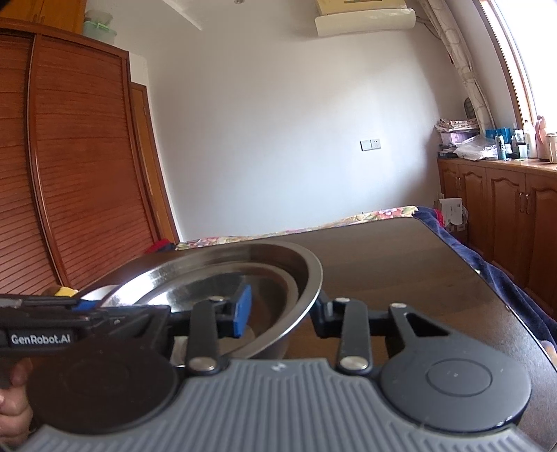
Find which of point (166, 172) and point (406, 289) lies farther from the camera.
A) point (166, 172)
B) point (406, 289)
A
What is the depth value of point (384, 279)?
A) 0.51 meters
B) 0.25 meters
B
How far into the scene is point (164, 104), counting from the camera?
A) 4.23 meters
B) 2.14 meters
B
